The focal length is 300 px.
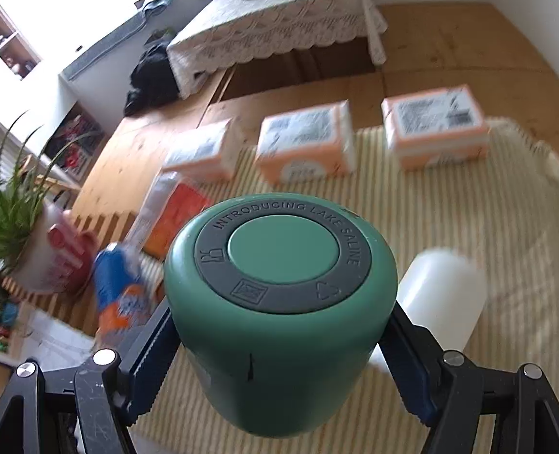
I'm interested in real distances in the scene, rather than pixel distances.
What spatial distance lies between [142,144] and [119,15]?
128.9 cm

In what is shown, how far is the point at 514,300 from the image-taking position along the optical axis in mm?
203

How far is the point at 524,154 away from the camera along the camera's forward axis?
0.26 metres

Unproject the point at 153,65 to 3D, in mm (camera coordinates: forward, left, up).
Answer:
(1167, 597, 760)

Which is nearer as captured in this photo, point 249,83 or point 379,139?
point 379,139

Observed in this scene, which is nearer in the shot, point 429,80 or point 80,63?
point 429,80

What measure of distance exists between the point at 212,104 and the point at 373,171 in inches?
39.81

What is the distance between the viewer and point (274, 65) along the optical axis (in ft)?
4.21

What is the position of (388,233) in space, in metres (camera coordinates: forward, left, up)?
(0.293, -0.112, -0.007)

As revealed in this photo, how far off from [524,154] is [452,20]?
47.54 inches

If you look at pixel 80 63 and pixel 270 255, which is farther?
pixel 80 63

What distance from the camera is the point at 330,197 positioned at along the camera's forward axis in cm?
33.9

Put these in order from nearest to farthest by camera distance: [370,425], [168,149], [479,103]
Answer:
[370,425] → [479,103] → [168,149]

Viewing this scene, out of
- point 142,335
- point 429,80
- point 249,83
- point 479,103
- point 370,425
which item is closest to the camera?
point 142,335

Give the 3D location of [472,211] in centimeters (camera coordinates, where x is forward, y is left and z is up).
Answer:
(26.0, -19.8, 1.5)

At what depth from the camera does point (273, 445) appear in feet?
0.73

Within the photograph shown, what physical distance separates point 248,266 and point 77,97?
286.3cm

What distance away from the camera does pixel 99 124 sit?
2290 mm

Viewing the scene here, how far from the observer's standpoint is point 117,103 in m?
2.06

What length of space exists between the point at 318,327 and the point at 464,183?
29.0cm

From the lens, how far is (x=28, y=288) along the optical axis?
0.36 meters

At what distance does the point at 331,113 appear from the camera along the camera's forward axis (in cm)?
33.8

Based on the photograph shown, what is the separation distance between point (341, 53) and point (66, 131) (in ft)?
7.65
